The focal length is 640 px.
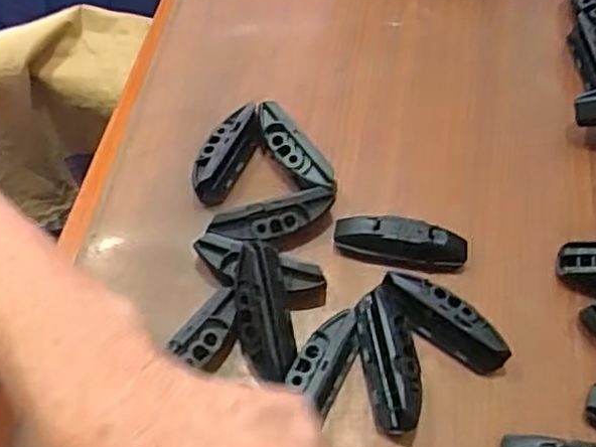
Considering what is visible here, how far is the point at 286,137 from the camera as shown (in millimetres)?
382

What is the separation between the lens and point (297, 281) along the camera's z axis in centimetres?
33.8

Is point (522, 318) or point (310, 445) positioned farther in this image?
point (522, 318)

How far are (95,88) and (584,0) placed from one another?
55.8cm

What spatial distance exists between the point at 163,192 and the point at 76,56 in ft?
1.62

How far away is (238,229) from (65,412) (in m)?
0.16

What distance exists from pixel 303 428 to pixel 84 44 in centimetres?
69.3

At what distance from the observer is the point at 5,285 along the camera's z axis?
0.747ft

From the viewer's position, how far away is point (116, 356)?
0.22 m

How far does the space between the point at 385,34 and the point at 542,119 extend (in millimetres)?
122

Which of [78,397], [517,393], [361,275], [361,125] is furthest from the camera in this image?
[361,125]

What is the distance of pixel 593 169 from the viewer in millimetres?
401

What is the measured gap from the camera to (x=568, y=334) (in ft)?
1.12

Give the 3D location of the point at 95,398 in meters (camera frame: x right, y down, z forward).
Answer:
(-0.065, 0.056, 0.207)

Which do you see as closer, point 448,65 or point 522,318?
point 522,318

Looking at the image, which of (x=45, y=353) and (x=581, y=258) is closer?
(x=45, y=353)

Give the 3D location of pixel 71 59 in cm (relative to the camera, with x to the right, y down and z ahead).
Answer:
(-27.6, -20.0, 79.3)

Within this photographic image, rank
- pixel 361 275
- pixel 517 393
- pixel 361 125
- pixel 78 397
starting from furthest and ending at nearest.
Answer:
pixel 361 125
pixel 361 275
pixel 517 393
pixel 78 397

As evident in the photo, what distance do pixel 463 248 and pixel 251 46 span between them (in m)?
0.21

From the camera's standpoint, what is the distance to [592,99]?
0.39 metres

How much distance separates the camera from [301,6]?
0.47 meters

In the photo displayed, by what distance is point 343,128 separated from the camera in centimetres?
40.8

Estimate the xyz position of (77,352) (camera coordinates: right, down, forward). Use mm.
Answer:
(-74, 43, 217)
